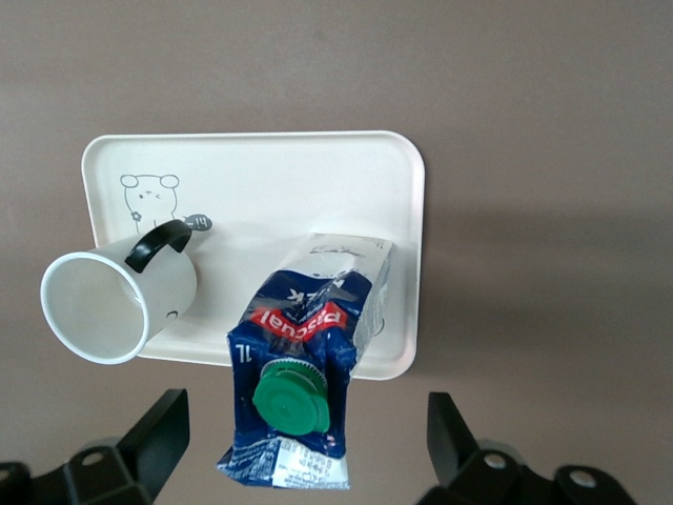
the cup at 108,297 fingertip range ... 285 mm
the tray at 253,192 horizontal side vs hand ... left
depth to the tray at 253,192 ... 355 mm
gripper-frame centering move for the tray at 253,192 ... left: 61 mm, then up: 91 mm
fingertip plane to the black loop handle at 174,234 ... 171 mm
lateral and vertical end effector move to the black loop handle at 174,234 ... left: 120 mm, then up: 57 mm
